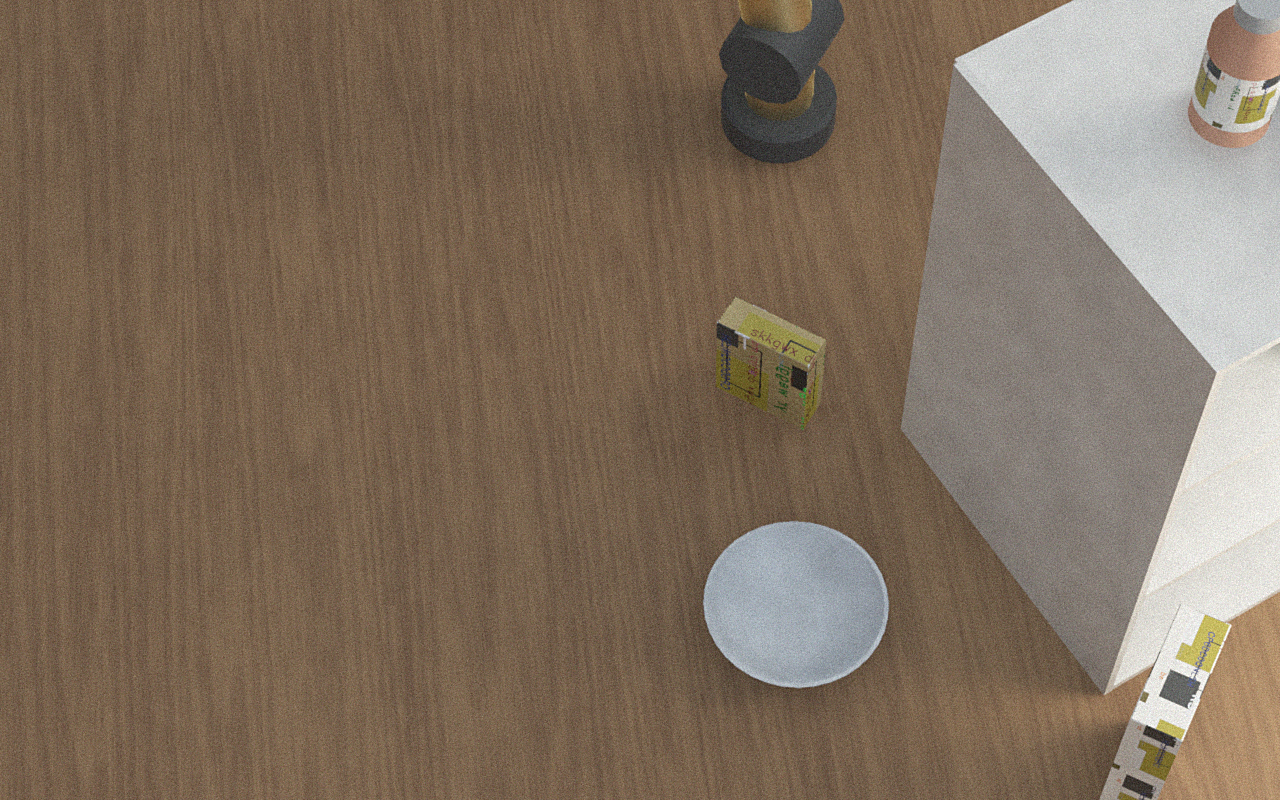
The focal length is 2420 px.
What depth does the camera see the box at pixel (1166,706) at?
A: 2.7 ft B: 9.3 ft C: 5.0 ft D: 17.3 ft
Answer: C
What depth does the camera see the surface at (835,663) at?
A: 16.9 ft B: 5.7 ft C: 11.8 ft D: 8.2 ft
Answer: B
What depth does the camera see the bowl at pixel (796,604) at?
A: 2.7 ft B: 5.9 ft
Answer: B
